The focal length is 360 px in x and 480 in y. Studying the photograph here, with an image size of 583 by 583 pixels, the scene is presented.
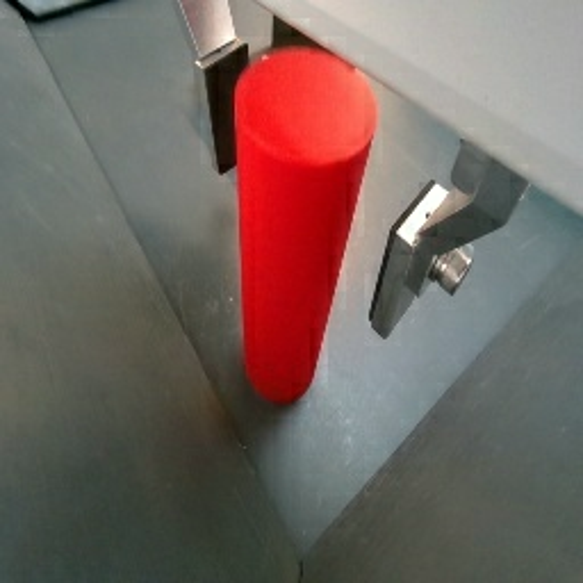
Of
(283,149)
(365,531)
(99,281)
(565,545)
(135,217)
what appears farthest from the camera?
(135,217)

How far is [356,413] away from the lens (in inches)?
9.15

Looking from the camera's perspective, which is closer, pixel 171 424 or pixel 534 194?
pixel 171 424

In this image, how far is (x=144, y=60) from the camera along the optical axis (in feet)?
1.272

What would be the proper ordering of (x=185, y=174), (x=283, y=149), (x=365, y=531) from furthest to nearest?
(x=185, y=174) > (x=365, y=531) > (x=283, y=149)

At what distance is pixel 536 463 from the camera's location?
16.6 centimetres

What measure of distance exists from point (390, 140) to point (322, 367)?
206mm

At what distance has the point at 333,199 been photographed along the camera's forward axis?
4.69 inches

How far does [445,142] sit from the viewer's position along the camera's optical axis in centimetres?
36.1

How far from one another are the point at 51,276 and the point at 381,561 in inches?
7.87

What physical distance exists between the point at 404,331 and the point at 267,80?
0.183 meters

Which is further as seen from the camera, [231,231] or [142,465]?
[231,231]

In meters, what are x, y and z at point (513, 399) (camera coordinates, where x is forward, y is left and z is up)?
(0.203, -0.132, -0.047)

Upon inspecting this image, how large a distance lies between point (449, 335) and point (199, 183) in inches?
8.87

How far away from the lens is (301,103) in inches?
4.74

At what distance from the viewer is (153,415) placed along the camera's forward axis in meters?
0.178

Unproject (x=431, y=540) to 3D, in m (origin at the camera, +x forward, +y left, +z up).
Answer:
(0.162, -0.067, -0.086)

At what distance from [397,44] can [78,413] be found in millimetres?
158

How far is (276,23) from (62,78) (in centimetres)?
22.8

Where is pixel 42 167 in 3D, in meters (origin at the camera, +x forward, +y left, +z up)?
(0.243, 0.168, 0.064)

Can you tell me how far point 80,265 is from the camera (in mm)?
209

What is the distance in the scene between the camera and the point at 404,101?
1.269ft

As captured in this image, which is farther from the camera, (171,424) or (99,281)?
(99,281)
